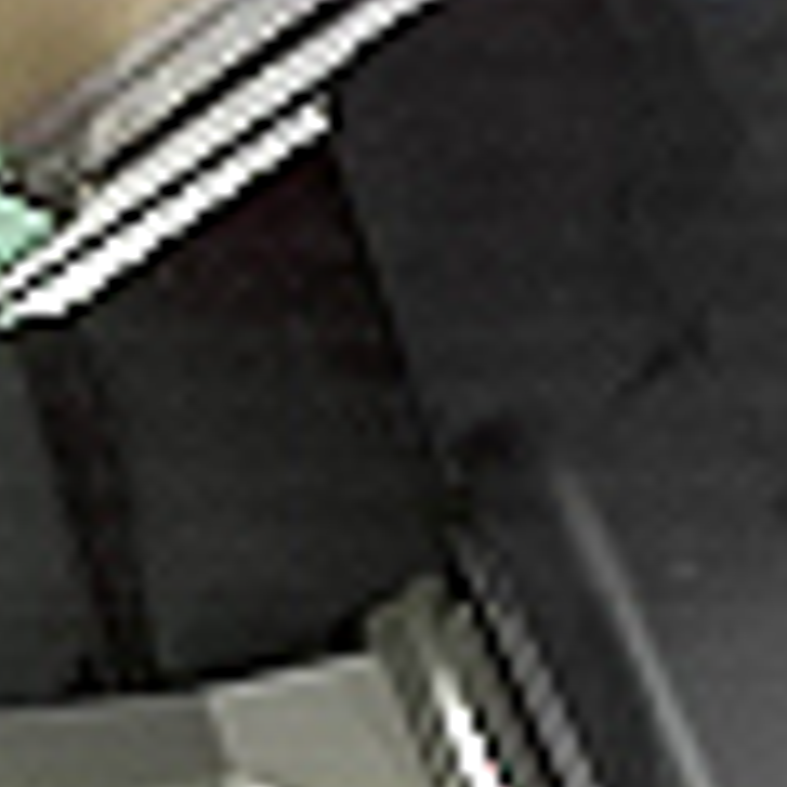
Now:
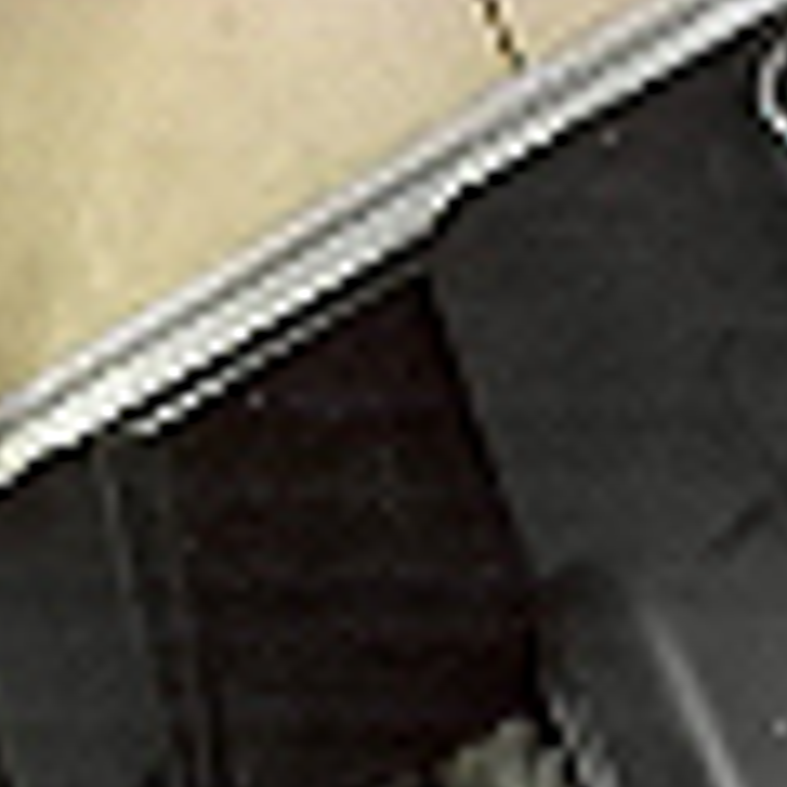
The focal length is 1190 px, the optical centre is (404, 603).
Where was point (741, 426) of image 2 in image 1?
[641, 273]
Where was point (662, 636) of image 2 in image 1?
[569, 489]
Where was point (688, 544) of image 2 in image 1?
[592, 394]
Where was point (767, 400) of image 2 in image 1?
[666, 245]
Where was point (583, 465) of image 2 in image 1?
[488, 320]
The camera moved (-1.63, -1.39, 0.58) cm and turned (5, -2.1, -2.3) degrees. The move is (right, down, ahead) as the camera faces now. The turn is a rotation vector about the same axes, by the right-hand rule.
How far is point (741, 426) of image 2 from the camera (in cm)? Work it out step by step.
Match in image 1: (641, 273)
Lens distortion: small
Without the rotation = (641, 273) rotated by (-5, 2.1, 2.3) degrees = (692, 391)
Disparity in x = 692 - 741 = -49 px
Pixels from centre = 692 - 404 = 288 px
Depth = (focal length × move right - pixels from centre × move ahead) / disparity = (1190 × (-1.63) - 288 × 0.58) / (-49) = (-1939.7 - 167.04) / (-49) = -2106.74 / (-49) = 43.0 cm
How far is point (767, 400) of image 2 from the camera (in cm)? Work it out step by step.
Match in image 1: (666, 245)
Lens distortion: small
Without the rotation = (666, 245) rotated by (-5, 2.1, 2.3) degrees = (718, 364)
Disparity in x = 718 - 767 = -49 px
Pixels from centre = 718 - 404 = 314 px
Depth = (focal length × move right - pixels from centre × move ahead) / disparity = (1190 × (-1.63) - 314 × 0.58) / (-49) = (-1939.7 - 182.12) / (-49) = -2121.82 / (-49) = 43.3 cm
